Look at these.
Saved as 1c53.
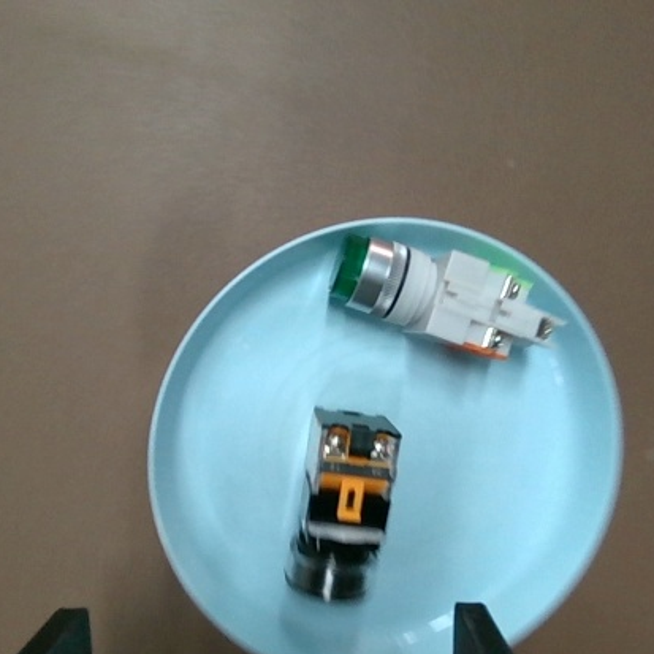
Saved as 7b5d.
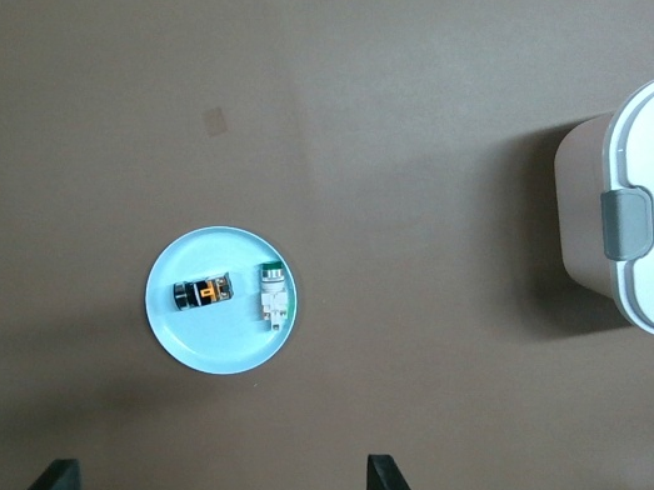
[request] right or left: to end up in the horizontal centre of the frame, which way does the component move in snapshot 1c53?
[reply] left
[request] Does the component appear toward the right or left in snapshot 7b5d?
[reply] left
